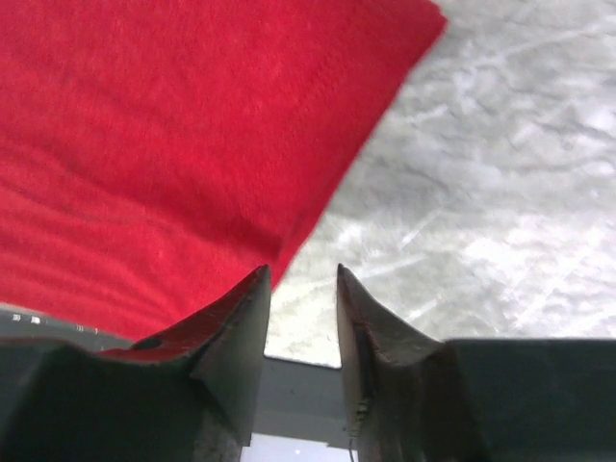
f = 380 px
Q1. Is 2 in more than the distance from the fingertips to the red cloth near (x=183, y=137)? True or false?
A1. False.

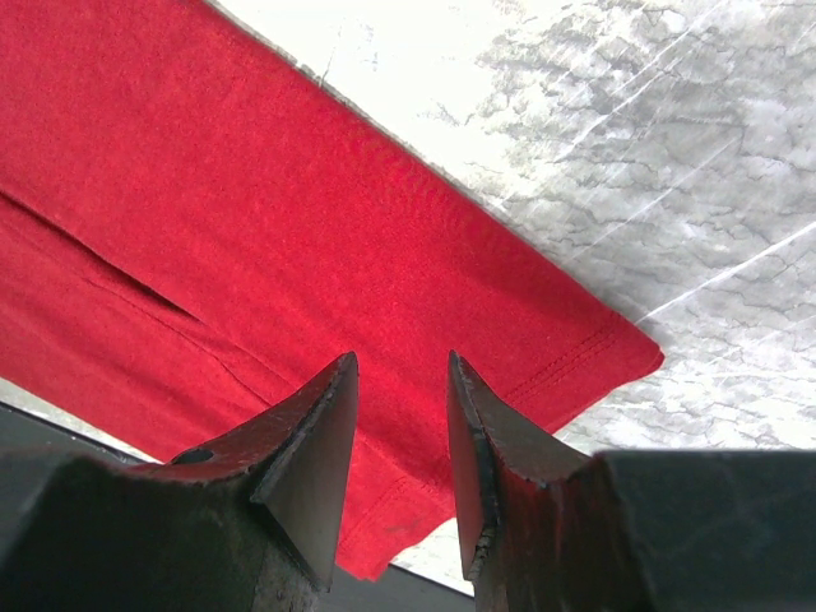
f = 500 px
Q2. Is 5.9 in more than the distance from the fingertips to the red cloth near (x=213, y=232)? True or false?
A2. True.

